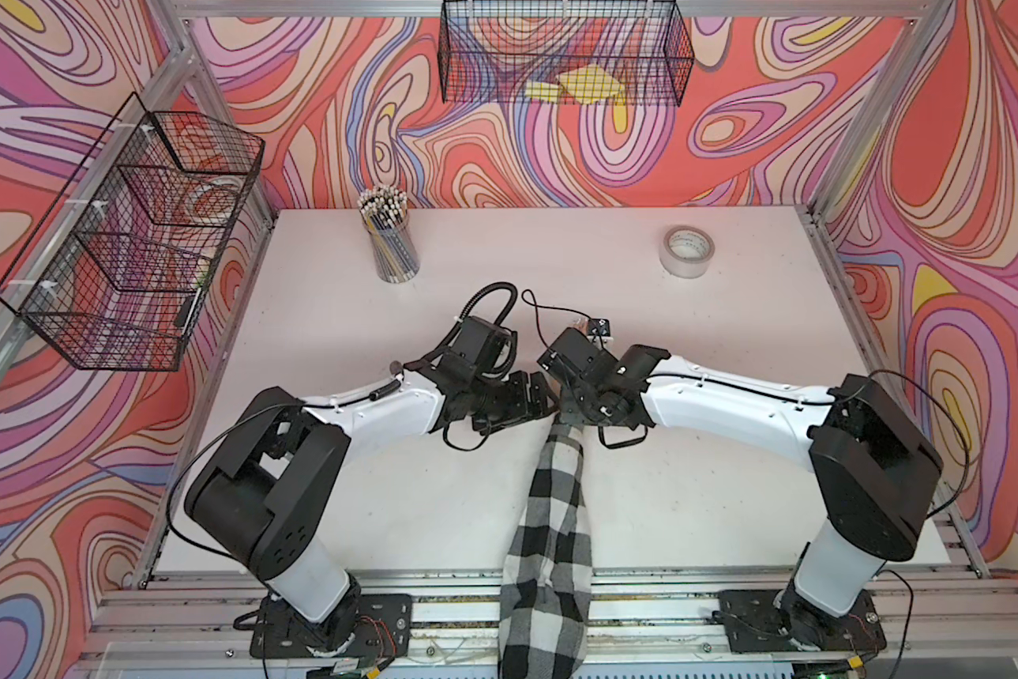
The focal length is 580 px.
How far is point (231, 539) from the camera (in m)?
0.45
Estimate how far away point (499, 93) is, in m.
1.07
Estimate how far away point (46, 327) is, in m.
0.63
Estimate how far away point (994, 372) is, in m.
0.81
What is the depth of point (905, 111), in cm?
100.7
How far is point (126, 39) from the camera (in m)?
0.83
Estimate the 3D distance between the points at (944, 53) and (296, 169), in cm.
117.1
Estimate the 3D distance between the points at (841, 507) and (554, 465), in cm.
43.1
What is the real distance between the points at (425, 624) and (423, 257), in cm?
63.0
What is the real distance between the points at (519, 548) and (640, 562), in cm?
17.0
